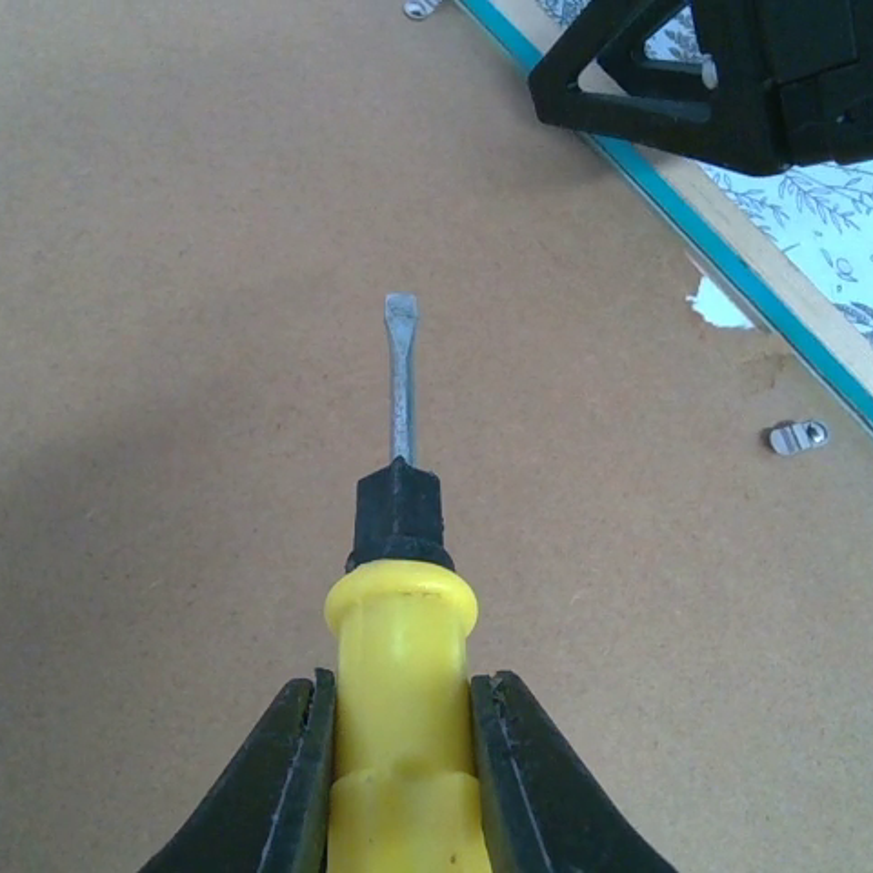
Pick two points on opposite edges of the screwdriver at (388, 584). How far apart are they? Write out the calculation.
Actual span ≈ 1.6 cm
Endpoints: (335, 585), (466, 583)
Span in the image = √((466 - 335)² + (585 - 583)²) = 131 px
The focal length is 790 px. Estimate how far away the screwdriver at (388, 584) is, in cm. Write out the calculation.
Distance from the camera = focal length · actual span / span in the image = 790 · 1.6 / 131 = 9.6 cm
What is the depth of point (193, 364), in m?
0.204
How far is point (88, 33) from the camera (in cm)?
23.2
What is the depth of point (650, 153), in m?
0.242
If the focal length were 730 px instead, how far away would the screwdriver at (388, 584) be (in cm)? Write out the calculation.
Distance from the camera = focal length · actual span / span in the image = 730 · 1.6 / 131 = 8.9 cm
